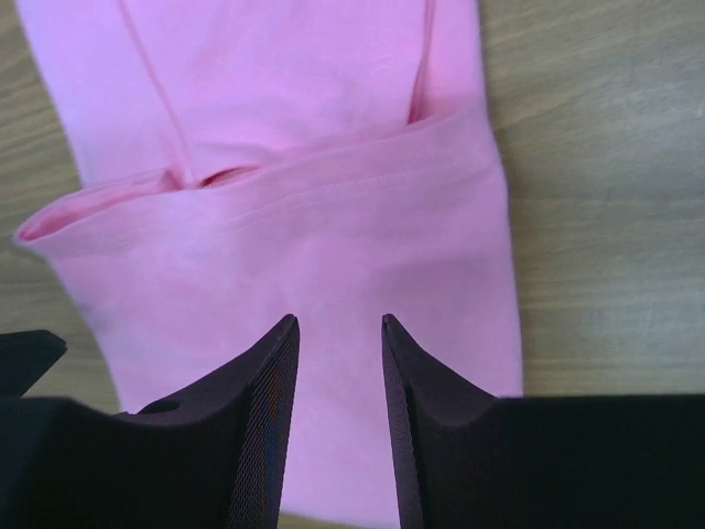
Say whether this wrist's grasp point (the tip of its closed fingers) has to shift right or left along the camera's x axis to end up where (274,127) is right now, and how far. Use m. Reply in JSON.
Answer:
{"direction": "left", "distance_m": 0.029}

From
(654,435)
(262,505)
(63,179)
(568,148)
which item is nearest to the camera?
(654,435)

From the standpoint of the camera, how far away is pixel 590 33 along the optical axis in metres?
0.150

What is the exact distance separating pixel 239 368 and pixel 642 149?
155 millimetres

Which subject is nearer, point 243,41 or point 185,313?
point 243,41

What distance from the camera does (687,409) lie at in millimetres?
33

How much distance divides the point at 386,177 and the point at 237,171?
7.0cm

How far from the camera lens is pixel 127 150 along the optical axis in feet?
0.747

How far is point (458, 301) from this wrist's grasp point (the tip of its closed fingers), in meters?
0.061

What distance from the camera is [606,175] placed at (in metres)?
0.160

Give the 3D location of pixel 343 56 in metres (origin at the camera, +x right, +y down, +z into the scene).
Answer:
(-0.005, -0.087, 0.177)

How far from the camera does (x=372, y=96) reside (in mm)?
173

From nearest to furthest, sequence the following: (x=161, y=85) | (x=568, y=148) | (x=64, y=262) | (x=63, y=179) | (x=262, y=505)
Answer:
(x=262, y=505), (x=568, y=148), (x=161, y=85), (x=64, y=262), (x=63, y=179)

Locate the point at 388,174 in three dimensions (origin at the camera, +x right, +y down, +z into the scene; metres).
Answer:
(0.013, -0.036, 0.170)

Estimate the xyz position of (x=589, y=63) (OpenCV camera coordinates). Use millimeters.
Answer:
(84, -73, 153)

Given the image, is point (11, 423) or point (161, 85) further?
point (161, 85)

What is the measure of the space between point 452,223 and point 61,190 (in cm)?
24.4

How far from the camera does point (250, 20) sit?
0.623 ft

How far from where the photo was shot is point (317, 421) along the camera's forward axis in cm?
22.2

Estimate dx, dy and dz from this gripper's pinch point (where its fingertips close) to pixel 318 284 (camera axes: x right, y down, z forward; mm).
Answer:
(-11, -11, 55)

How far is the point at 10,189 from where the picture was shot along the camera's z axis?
28.5 cm

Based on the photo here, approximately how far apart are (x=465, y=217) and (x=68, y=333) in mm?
288

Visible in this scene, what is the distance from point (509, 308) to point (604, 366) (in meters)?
0.047

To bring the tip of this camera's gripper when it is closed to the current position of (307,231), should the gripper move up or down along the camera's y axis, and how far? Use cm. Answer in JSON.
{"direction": "up", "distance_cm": 3.5}

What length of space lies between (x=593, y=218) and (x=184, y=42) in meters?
0.199

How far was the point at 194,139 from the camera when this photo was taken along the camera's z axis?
20.5 cm

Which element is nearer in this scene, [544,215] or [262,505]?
[262,505]
